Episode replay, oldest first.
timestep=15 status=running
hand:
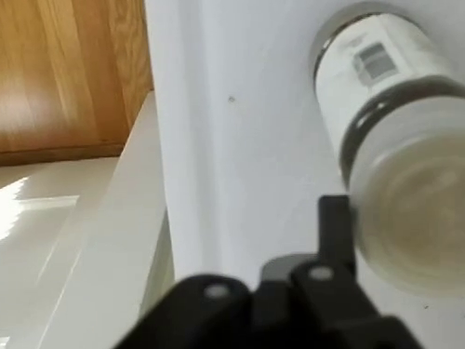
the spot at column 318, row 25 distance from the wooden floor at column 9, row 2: 1108 mm.
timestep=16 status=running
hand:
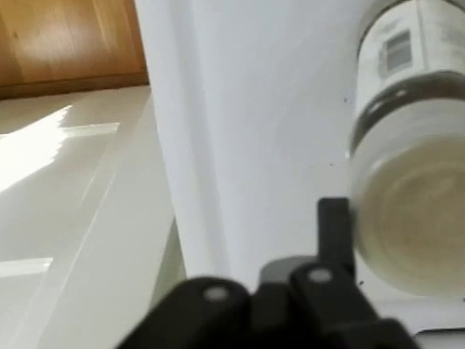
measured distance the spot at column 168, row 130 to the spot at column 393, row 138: 142 mm.
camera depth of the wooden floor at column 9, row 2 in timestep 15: 1247 mm.
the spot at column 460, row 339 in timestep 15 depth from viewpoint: 315 mm.
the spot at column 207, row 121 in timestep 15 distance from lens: 271 mm.
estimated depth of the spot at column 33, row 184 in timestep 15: 1298 mm.
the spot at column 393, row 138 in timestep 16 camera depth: 156 mm.
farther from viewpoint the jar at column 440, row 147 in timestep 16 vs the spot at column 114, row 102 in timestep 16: The spot at column 114, row 102 in timestep 16.
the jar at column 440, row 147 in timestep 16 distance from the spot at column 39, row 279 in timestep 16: 800 mm.
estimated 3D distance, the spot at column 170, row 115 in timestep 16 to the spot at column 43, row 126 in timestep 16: 1051 mm.
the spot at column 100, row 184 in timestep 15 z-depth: 1258 mm.
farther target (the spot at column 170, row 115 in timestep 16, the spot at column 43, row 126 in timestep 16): The spot at column 43, row 126 in timestep 16.
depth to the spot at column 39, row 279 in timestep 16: 885 mm.
